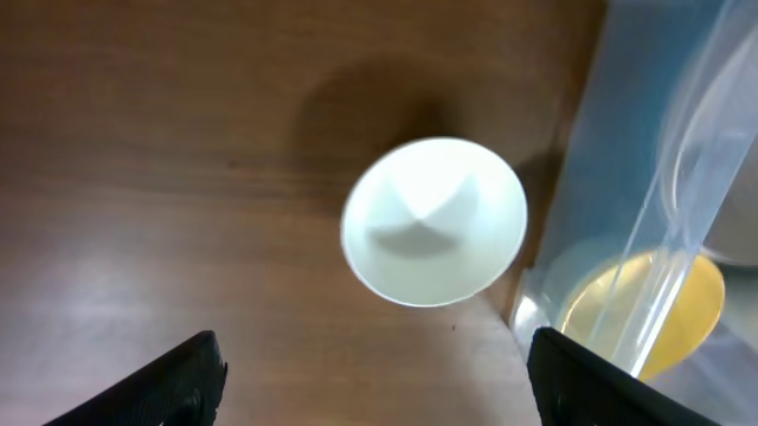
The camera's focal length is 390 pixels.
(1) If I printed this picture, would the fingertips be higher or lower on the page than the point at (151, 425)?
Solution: The fingertips are higher in the picture.
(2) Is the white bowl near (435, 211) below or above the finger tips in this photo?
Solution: The white bowl near (435, 211) appears above the finger tips in the photo.
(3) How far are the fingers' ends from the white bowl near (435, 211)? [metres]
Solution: My estimate: 0.207 m.
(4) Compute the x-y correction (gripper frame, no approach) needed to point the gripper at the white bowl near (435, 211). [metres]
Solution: The gripper should go 0.042 m to the right and 0.056 m down.
